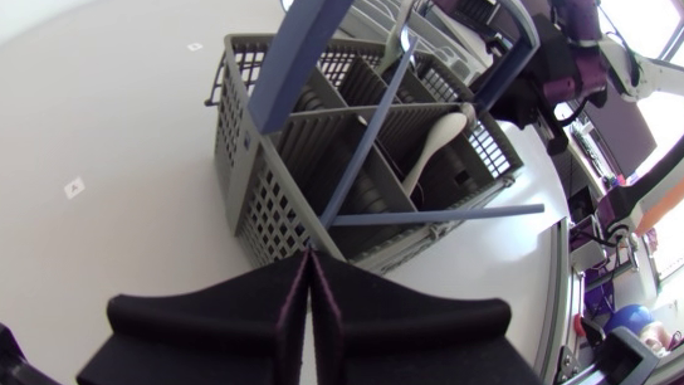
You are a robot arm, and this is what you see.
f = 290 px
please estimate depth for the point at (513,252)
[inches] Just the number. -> 13.8
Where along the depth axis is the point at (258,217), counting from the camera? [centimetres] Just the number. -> 17.0
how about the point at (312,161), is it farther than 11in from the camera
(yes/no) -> no
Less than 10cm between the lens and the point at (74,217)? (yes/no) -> no
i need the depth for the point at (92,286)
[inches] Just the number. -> 5.3
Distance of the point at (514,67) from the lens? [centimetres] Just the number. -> 21.6
